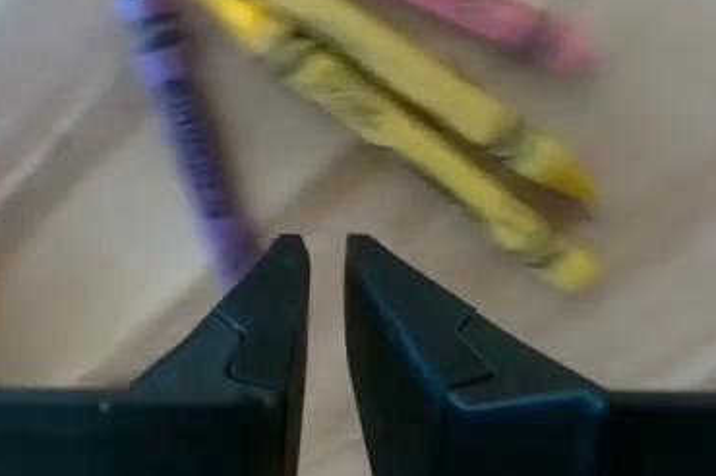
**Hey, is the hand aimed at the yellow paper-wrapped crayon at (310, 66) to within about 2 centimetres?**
no

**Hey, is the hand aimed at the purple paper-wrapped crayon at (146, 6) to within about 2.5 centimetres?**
no

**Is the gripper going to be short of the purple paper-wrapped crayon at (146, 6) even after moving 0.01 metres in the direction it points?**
yes

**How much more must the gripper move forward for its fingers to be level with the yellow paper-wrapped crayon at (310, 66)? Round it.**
0.02 metres

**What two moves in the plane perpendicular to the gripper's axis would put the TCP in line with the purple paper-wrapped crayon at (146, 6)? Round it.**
left 0.03 metres / up 0.04 metres

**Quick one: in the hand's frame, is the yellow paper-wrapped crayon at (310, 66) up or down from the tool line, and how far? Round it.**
up 0.03 metres

